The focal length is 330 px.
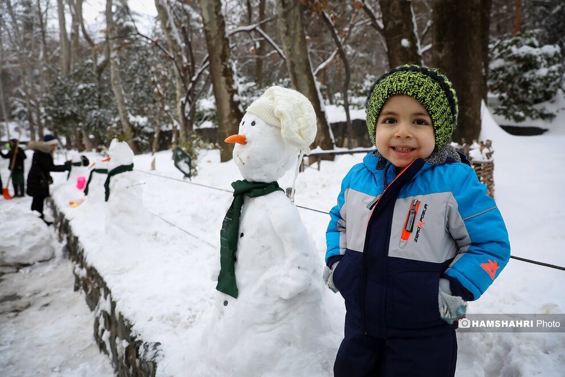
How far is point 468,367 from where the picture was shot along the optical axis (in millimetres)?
1806

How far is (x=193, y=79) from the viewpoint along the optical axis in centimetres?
930

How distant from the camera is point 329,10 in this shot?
11.2 meters

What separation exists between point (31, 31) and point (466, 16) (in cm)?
3143

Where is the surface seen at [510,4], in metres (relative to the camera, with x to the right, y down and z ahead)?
(12.13, -9.79, 17.33)

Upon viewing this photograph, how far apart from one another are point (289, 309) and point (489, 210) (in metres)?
1.09

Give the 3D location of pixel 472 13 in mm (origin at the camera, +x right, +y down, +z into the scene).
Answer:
(2864, -2632, 4902)

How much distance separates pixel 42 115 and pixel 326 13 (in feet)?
71.3

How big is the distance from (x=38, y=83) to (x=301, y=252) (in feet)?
126

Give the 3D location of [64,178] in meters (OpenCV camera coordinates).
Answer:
(-7.16, -0.33, 10.72)

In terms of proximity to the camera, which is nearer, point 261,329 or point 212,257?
point 261,329

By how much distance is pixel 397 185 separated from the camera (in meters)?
1.30

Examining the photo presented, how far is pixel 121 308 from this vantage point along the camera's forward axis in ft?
9.50

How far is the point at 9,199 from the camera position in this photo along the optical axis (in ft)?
31.7

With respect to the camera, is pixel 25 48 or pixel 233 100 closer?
pixel 233 100

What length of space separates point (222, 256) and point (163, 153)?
1241 centimetres

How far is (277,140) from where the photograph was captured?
1823 millimetres

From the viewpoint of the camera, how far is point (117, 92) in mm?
11812

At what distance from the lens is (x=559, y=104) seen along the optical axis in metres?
9.04

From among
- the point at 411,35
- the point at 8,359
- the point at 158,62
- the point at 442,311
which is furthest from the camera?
the point at 158,62

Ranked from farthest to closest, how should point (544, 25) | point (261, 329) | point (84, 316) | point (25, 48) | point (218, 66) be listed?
point (25, 48), point (544, 25), point (218, 66), point (84, 316), point (261, 329)

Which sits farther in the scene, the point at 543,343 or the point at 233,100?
the point at 233,100

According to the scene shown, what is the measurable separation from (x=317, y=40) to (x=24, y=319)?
1470cm
